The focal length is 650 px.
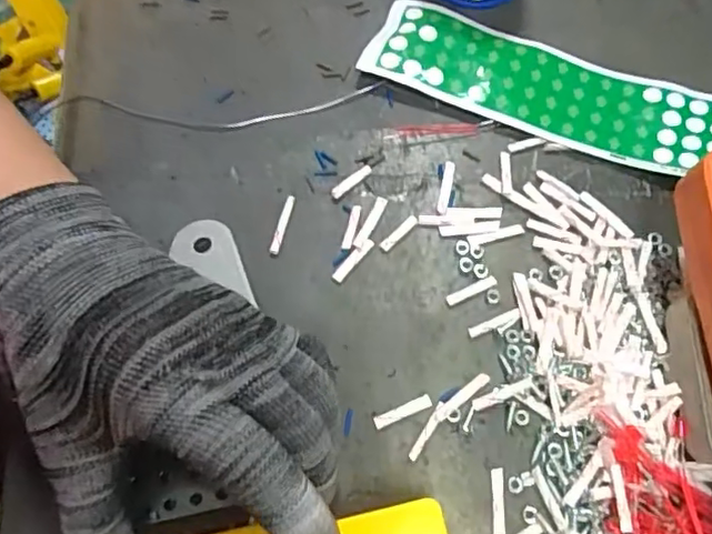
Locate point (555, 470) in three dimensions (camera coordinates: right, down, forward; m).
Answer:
(0.090, 0.092, 0.285)

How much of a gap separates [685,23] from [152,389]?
360 mm

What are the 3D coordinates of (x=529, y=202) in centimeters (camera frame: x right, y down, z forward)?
(9.1, -3.4, 33.2)

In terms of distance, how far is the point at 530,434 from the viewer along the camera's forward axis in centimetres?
29.2

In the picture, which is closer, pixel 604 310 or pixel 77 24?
pixel 604 310

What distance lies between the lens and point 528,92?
35.4cm

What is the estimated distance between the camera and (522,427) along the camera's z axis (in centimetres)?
29.3

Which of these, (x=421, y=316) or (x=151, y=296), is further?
(x=421, y=316)

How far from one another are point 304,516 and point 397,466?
0.091 m

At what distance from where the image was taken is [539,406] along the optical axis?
0.294 m

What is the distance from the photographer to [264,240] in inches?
12.98

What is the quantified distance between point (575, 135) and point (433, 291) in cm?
12.1

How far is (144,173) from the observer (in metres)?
0.347

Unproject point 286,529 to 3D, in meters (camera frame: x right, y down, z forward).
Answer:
(-0.021, 0.082, 0.204)

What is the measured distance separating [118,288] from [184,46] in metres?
0.193

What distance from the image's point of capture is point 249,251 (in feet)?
1.070

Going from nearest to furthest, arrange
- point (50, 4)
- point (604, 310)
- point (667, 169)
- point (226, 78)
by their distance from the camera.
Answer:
point (604, 310) < point (667, 169) < point (226, 78) < point (50, 4)

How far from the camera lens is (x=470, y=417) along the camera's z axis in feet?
0.965

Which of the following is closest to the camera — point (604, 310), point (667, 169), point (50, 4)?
point (604, 310)

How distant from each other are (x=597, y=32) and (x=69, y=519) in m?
0.371

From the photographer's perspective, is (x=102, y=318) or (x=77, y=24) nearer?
(x=102, y=318)

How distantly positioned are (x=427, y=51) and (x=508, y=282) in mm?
140

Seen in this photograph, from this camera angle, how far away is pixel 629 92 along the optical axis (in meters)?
0.356
